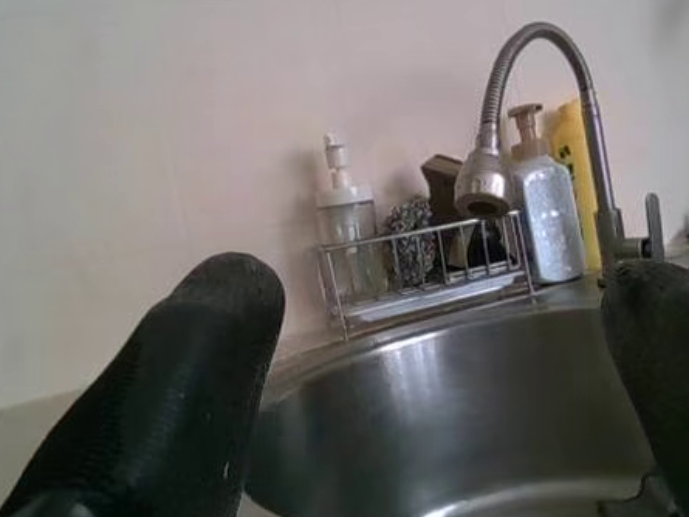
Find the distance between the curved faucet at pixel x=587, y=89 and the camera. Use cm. The curved faucet at pixel x=587, y=89 sits about 58.3 centimeters away.
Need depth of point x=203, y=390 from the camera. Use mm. 72 millimeters from the camera.
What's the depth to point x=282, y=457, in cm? Approximately 45.7 centimeters.
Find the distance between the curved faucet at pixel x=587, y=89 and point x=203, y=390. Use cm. About 59.6 centimeters apart.
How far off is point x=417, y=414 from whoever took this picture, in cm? About 55.6 centimeters.
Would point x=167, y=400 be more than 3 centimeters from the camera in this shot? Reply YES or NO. YES
